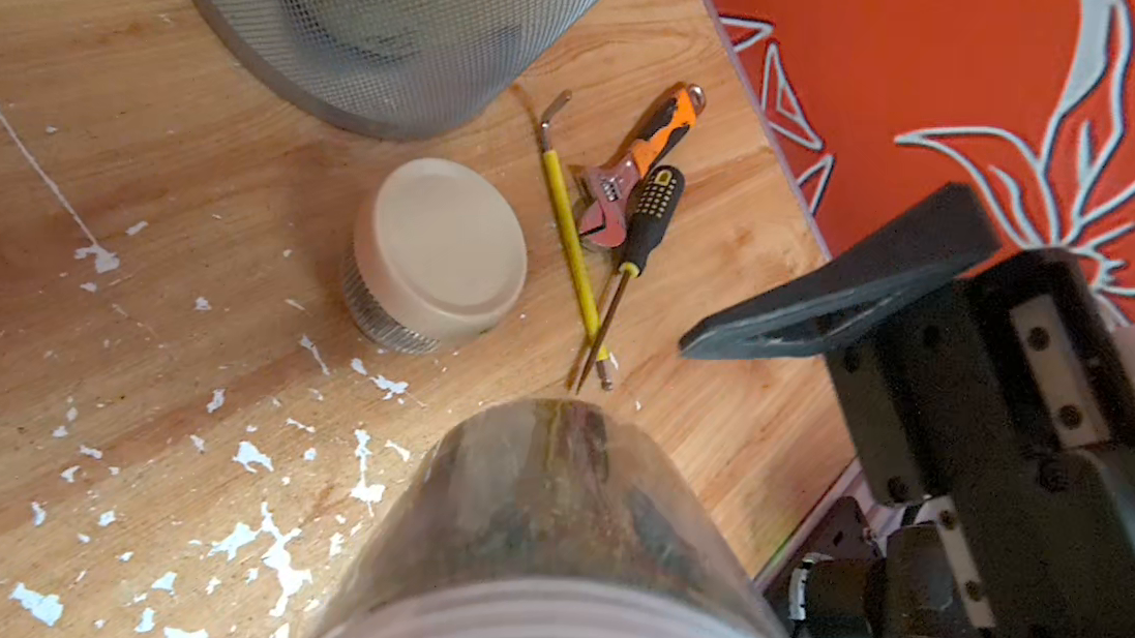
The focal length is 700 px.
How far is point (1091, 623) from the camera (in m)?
0.18
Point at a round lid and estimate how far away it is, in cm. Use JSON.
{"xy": [443, 256], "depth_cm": 32.3}
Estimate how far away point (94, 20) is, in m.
0.34
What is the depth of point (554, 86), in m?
0.51
